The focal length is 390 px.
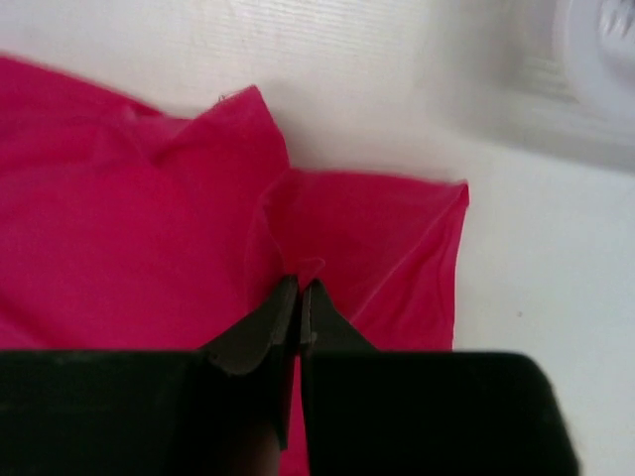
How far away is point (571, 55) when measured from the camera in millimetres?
222

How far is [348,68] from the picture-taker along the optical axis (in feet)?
0.71

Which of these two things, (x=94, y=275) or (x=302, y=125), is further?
(x=94, y=275)

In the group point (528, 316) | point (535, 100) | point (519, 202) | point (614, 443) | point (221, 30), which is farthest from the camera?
point (614, 443)

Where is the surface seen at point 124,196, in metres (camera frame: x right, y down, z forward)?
(-0.124, -0.030, 0.248)

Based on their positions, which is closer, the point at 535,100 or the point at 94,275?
the point at 535,100

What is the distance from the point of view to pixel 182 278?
10.70 inches

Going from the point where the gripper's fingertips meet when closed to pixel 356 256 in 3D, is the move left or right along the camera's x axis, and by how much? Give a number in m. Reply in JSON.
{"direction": "right", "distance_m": 0.031}

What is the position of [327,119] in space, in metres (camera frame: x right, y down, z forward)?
(0.006, -0.073, 0.228)

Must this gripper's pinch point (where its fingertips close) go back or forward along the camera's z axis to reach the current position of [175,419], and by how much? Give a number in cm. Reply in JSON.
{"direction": "back", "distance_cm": 11.5}

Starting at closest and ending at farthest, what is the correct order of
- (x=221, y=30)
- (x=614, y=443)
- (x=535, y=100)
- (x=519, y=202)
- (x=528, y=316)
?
(x=221, y=30) < (x=535, y=100) < (x=519, y=202) < (x=528, y=316) < (x=614, y=443)

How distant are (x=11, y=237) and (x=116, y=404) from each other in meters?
0.29

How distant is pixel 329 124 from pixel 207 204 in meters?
0.09

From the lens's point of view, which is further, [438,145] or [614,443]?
[614,443]

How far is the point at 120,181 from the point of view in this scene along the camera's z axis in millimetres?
244

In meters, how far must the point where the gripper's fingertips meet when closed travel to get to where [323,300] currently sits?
0.03

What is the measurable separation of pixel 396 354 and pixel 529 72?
0.813 ft

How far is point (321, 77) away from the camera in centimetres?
21.9

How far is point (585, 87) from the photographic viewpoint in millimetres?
230

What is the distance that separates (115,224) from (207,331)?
0.10 meters

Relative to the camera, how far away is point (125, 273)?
26.9cm

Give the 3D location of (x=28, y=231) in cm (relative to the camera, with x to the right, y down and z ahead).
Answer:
(-19.2, -0.8, 25.5)

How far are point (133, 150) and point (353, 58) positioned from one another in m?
0.14

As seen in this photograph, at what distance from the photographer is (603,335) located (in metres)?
0.30

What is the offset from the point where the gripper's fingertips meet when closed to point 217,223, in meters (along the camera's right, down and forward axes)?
(-0.059, -0.030, 0.104)

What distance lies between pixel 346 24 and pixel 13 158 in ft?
0.69

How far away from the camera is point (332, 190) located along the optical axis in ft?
0.79
